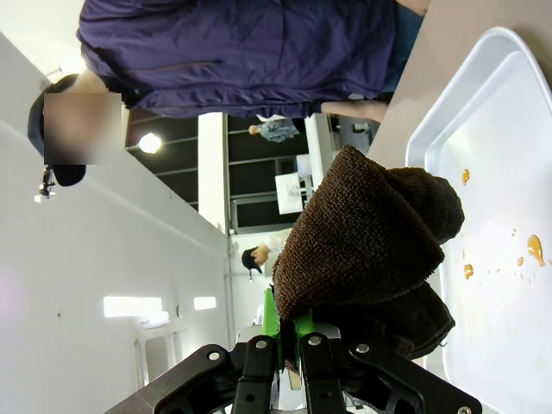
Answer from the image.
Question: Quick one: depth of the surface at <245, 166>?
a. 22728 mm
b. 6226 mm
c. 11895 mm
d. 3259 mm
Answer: b

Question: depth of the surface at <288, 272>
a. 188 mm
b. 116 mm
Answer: b

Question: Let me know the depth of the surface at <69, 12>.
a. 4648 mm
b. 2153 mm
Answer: b

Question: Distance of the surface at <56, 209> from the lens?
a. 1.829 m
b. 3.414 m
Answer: a

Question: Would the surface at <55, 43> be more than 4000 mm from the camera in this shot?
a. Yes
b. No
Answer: b

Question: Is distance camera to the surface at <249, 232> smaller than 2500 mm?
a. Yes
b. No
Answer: b

